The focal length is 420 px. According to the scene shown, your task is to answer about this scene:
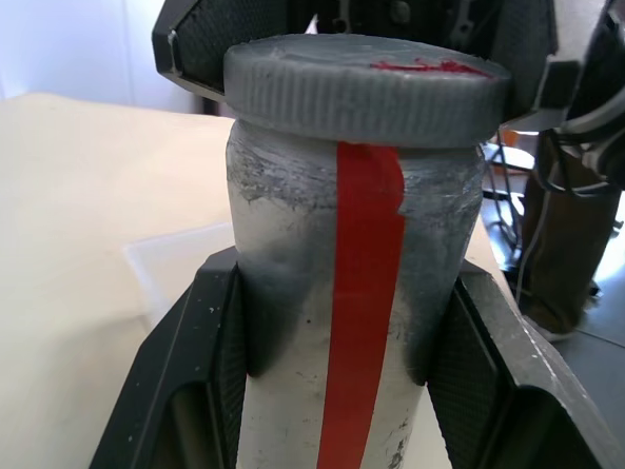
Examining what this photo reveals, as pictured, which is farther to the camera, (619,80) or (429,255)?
(619,80)

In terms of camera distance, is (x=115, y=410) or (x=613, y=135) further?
(x=613, y=135)

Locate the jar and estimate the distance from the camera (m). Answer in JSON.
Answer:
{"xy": [324, 295], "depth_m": 0.066}

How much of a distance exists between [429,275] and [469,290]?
0.035ft

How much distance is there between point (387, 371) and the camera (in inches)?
2.95

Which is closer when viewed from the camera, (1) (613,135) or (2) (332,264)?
(2) (332,264)

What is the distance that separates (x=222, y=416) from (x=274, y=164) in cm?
3.9

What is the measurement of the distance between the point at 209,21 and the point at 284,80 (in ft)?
0.062

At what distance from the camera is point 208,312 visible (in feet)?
0.225

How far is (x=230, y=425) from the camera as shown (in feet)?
0.224

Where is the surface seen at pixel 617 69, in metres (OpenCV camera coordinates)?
(0.163, -0.089, 0.223)

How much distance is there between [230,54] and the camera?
0.203 ft

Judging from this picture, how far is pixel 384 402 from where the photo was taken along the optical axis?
7.9 cm

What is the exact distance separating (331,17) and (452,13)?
3.7cm

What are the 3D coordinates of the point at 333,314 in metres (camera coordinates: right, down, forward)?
(0.003, 0.013, 0.068)

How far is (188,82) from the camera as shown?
0.212 feet

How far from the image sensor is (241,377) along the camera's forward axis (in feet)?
0.261

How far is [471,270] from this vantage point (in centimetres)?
7.8
